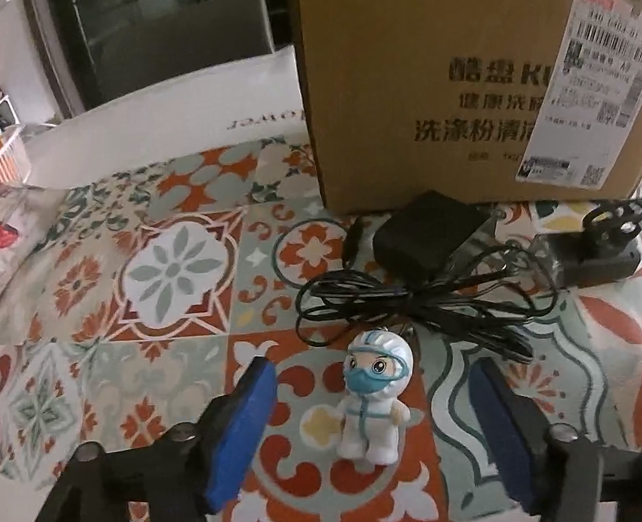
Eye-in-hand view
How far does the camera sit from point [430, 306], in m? 0.148 meters
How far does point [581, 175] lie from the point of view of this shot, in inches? 7.1 inches
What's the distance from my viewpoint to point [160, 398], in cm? 16.1 centimeters
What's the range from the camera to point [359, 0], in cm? 12.0 centimeters
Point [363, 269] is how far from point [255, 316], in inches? 2.5 inches
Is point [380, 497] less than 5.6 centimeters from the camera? No
